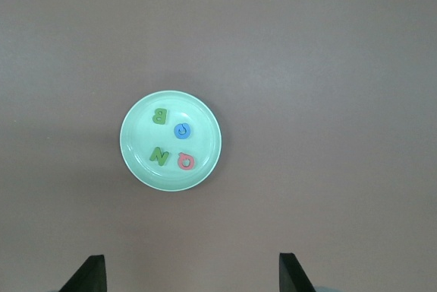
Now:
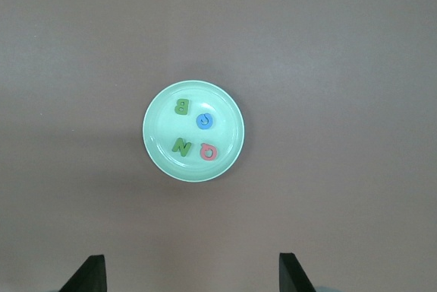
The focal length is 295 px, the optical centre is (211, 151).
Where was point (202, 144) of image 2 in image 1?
[180, 154]
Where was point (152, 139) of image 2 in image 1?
[129, 148]
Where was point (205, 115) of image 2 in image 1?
[182, 125]
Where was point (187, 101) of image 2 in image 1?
[164, 111]
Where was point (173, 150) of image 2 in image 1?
[150, 159]
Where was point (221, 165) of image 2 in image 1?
[199, 174]
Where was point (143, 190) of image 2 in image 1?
[120, 199]
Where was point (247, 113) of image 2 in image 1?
[225, 124]
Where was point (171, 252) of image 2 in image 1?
[148, 261]
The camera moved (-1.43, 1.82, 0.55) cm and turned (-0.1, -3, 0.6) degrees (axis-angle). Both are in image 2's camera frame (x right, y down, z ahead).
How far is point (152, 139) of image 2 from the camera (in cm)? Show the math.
Same point in image 1: (129, 148)
Lens distortion: small
With the camera's turn undone = (129, 148) rotated by (0.1, 3, -0.6) degrees = (145, 148)
Shift in y = 148 − 139 = 9 px, too small to triangulate
Estimated depth ≈ 58.7 cm
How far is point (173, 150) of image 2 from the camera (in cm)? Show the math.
Same point in image 1: (150, 159)
Lens distortion: small
With the camera's turn undone = (150, 159) rotated by (0.1, 3, -0.6) degrees = (166, 159)
Shift in y = 159 − 150 = 9 px, too small to triangulate
Estimated depth ≈ 59.9 cm
